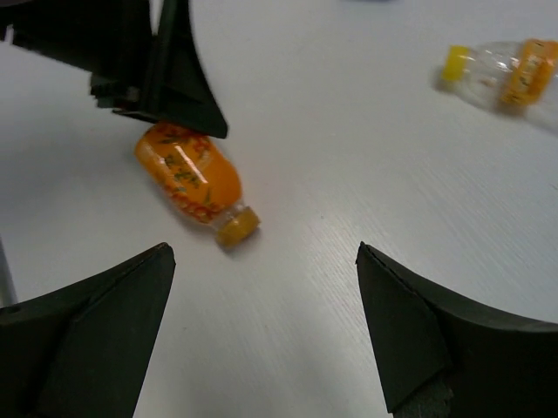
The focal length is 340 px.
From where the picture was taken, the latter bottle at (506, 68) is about twelve inches away.
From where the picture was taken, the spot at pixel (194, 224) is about thirteen inches away.
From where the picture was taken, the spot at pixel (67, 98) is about sixteen inches away.
